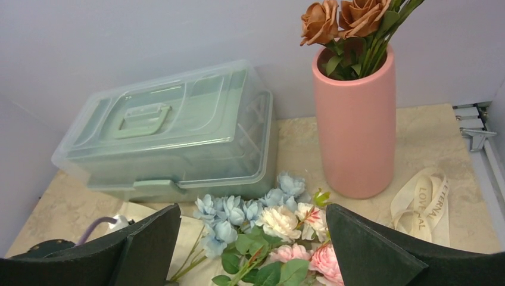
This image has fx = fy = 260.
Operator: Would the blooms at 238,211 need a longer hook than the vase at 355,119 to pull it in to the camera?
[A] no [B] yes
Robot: B
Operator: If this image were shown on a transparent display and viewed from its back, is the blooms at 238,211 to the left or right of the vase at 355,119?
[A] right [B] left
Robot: A
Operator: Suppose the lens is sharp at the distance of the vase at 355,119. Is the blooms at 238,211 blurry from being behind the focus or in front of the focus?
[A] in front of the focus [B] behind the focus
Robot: B
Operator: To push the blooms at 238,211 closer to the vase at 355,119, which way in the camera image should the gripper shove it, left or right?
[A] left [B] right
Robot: B
